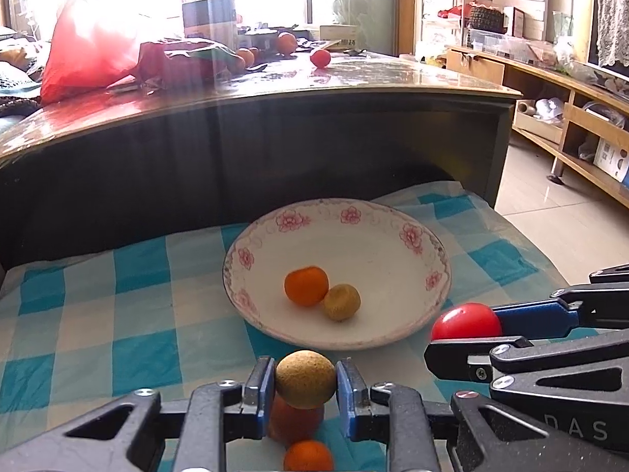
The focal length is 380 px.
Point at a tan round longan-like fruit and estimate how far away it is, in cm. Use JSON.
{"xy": [341, 301], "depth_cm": 27.6}
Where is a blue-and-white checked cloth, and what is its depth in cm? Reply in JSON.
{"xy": [98, 322], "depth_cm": 29.3}
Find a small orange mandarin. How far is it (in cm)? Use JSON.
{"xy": [306, 285], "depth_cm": 28.5}
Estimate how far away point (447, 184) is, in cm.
43.0
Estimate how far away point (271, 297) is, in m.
0.30
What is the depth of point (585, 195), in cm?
107.8
